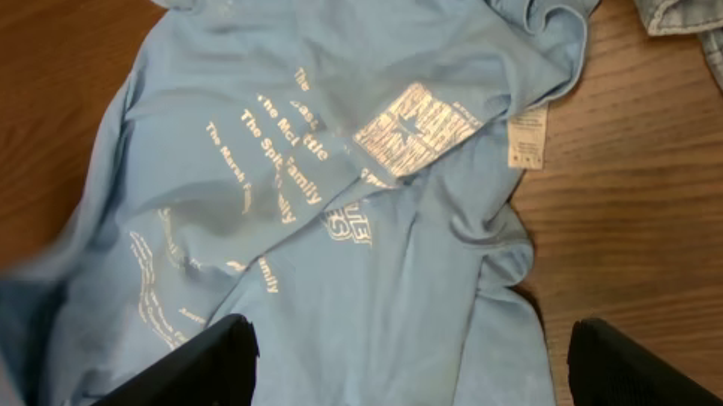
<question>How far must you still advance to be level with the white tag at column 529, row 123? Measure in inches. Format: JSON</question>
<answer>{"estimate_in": 7.9}</answer>
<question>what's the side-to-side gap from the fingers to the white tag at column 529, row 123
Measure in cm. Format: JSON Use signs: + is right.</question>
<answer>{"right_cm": 6.9}</answer>
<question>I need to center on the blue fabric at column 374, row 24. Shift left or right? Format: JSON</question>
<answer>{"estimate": "left"}</answer>
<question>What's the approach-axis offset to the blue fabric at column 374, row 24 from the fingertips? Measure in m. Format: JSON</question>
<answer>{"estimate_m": 0.252}</answer>
